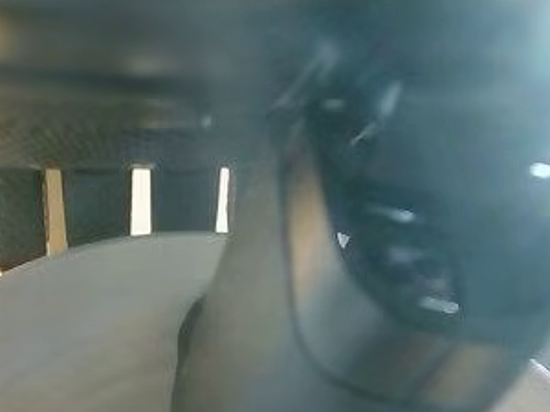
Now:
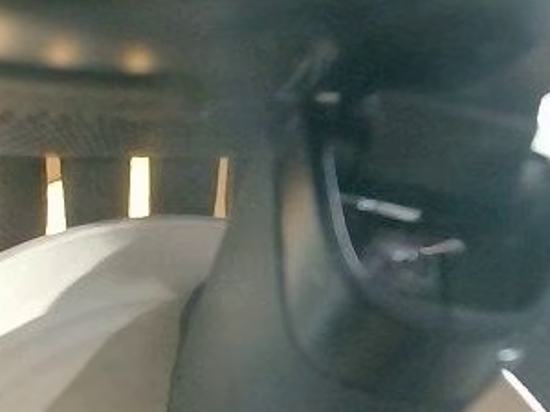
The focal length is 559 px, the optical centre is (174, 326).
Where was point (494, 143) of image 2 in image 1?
on the gripper
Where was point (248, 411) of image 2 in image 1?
moved
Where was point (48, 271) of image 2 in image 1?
moved
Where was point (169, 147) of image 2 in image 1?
on the gripper
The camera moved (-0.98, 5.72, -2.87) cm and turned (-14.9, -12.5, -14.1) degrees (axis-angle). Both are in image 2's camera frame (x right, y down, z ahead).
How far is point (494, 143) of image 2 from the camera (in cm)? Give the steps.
Same point in image 1: it moves with the camera, so can't triangulate
Estimated depth ~ 5.0 cm
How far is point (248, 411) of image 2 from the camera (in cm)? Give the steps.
Same point in image 1: it moved, so can't triangulate
Estimated depth ~ 7.3 cm
